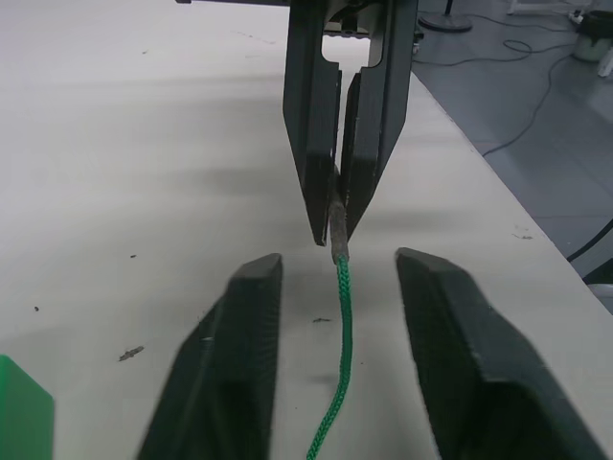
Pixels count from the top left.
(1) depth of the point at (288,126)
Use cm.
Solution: 10.5 cm
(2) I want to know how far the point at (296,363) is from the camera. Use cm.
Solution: 11.6 cm
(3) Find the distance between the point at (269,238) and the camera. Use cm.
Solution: 15.5 cm
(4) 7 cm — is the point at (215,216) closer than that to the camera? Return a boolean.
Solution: false
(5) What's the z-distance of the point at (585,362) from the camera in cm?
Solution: 12.1 cm
